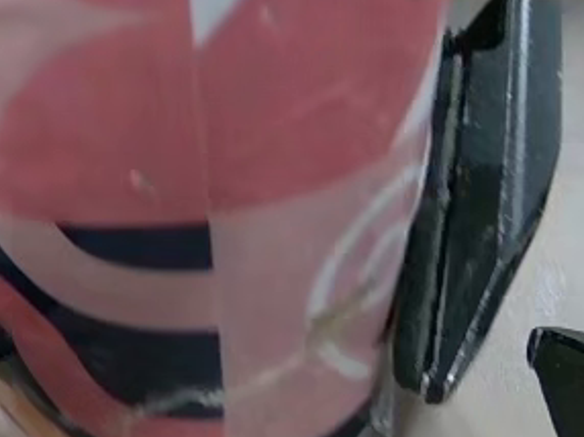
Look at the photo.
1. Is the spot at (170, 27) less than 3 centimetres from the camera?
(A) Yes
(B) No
(B)
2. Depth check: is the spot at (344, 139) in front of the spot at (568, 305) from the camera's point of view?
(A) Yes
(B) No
(A)
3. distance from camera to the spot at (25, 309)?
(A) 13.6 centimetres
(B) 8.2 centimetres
(B)
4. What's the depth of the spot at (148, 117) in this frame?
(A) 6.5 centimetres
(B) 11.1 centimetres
(A)
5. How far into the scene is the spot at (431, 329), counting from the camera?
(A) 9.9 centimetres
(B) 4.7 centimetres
(A)
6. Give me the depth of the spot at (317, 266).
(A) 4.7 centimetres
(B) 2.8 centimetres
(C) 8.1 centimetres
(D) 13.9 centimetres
(C)
